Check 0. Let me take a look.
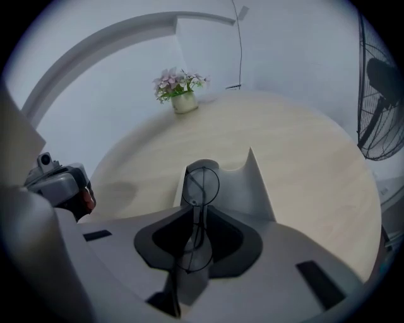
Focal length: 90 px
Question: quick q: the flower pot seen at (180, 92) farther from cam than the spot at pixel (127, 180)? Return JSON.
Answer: {"result": true}

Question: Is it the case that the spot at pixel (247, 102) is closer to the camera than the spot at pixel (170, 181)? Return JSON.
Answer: {"result": false}

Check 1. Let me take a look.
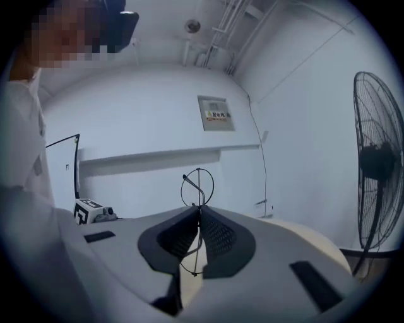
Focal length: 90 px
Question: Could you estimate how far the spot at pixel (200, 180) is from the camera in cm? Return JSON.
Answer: {"result_cm": 111.2}

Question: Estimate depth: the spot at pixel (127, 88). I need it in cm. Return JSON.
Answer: {"result_cm": 91.2}

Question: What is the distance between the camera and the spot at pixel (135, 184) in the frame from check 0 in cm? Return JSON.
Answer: {"result_cm": 17.3}

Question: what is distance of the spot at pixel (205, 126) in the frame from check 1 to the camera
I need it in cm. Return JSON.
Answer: {"result_cm": 114.2}

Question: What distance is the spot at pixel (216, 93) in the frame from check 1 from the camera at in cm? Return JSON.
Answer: {"result_cm": 128.9}

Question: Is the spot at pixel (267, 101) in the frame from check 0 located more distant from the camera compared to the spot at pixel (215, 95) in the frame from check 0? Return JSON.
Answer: {"result": false}

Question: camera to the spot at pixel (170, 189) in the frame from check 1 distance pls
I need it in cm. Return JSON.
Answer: {"result_cm": 98.9}

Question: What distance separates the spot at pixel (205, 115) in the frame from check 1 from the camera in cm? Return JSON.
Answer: {"result_cm": 118.7}

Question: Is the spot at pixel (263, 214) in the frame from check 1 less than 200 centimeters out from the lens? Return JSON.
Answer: {"result": true}

